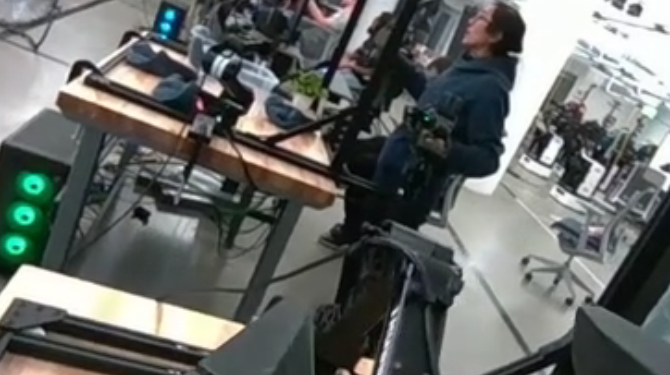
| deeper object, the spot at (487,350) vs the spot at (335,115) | spot at (487,350) |
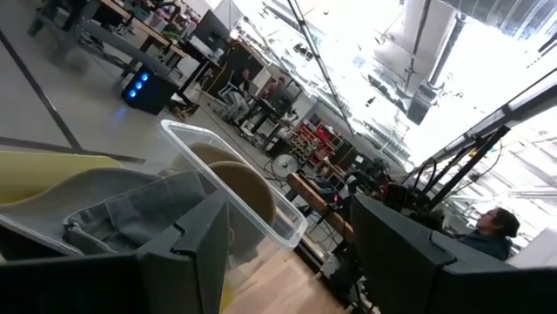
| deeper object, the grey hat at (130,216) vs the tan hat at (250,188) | tan hat |
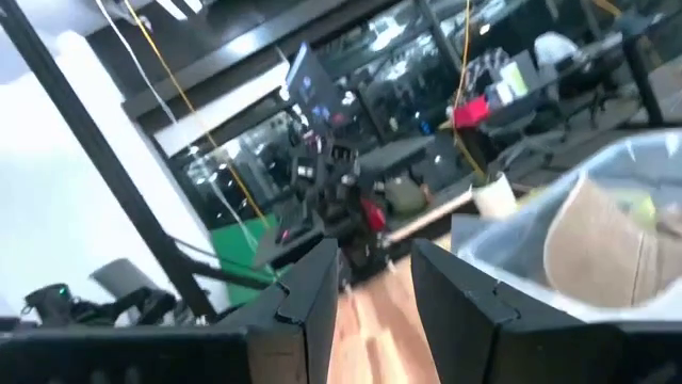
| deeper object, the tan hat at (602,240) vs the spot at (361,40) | spot at (361,40) |
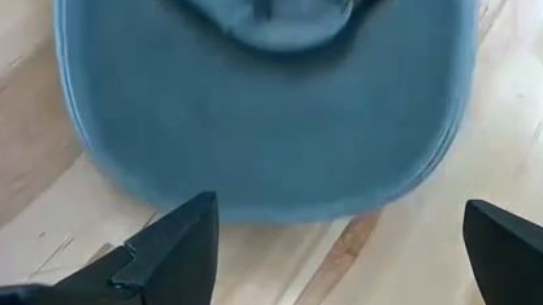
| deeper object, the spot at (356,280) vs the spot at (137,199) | spot at (356,280) |
